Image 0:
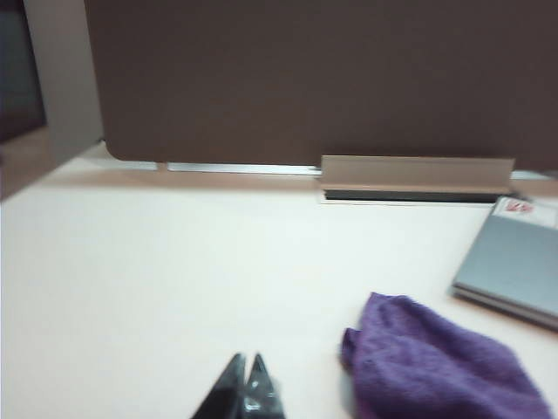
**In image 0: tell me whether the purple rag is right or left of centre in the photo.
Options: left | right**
right

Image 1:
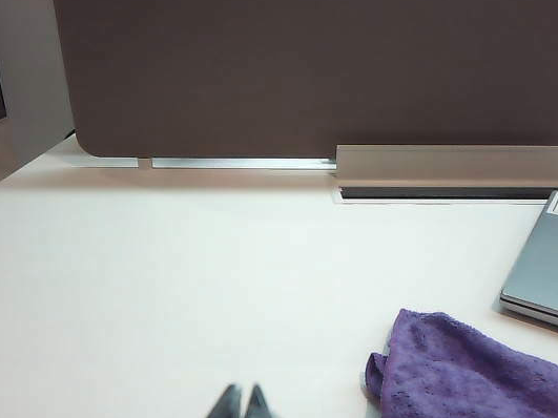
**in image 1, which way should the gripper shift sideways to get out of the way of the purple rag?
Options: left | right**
left

